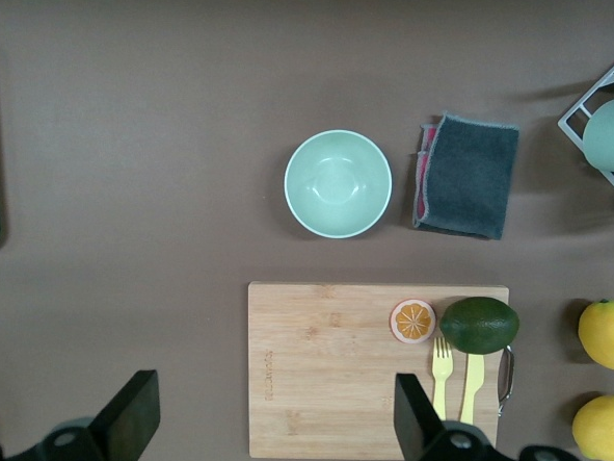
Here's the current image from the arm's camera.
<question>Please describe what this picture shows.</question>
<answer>The picture shows a grey-brown surface viewed from above, with a pale green bowl, folded cloths, yellow fruits, part of a white rack, and a wooden cutting board holding a citrus slice, an avocado and yellow cutlery, while dark gripper fingers appear at the lower edge.</answer>
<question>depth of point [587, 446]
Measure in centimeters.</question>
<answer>49.4</answer>
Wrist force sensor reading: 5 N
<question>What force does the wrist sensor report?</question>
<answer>5 N</answer>
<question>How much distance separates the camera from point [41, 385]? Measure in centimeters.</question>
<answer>53.2</answer>
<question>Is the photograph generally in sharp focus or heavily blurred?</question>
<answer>Generally in sharp focus</answer>
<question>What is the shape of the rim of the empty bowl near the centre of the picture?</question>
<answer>Circular</answer>
